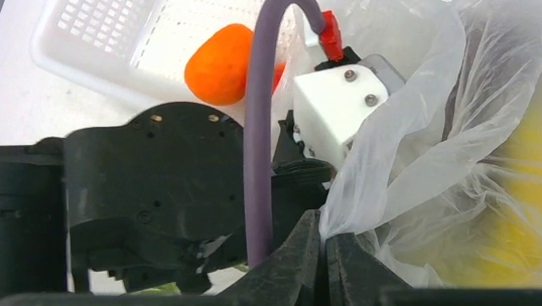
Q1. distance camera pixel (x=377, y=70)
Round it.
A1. Roughly 21cm.

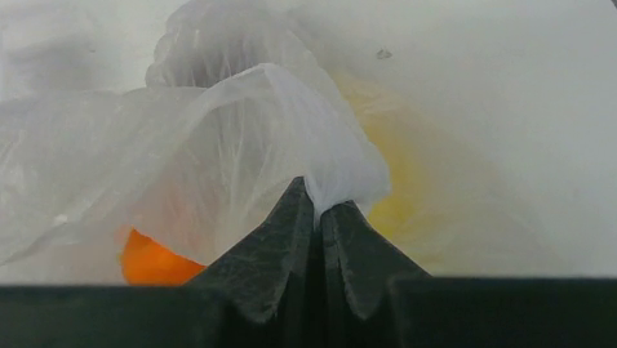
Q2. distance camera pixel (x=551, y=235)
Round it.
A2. Roughly 39cm.

